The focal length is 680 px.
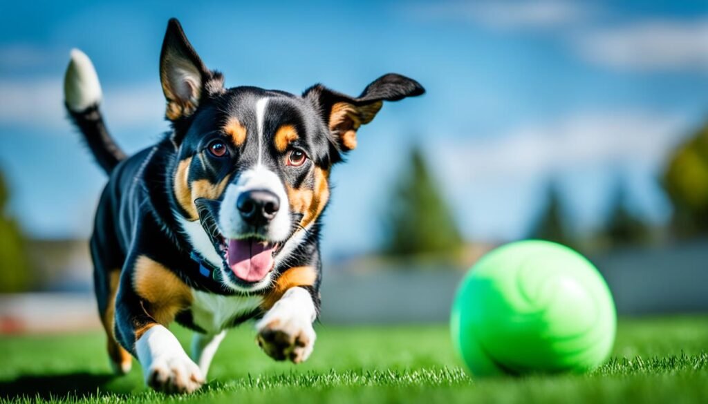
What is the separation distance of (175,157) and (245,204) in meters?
0.91

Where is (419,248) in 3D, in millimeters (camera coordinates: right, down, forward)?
(3682, 2610, 38062)

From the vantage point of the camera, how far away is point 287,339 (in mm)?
3232

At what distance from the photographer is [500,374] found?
11.9 ft

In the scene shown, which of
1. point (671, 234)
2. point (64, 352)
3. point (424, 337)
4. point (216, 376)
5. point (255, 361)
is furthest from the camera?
point (671, 234)

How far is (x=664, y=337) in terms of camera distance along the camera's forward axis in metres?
7.94

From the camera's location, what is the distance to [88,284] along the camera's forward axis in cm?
4103

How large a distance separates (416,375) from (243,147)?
5.67 feet

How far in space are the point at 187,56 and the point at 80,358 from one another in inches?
206

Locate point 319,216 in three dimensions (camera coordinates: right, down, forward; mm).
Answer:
(-220, 93, 4336)

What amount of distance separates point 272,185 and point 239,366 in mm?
3294

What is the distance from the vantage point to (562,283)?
3.54 m

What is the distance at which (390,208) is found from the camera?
1517 inches

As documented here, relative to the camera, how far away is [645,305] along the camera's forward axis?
20453 mm

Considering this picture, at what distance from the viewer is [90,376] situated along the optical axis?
564 cm

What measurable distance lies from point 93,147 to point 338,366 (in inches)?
118

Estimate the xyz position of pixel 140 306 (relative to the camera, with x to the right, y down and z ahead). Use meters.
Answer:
(-1.22, 0.60, 3.86)

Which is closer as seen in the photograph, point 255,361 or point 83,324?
point 255,361

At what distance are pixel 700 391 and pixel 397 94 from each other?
2.35 m

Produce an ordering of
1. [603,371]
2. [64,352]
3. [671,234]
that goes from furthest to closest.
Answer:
[671,234]
[64,352]
[603,371]

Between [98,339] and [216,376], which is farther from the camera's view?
[98,339]

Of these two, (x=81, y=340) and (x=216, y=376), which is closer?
(x=216, y=376)

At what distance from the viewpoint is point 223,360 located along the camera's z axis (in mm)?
7473
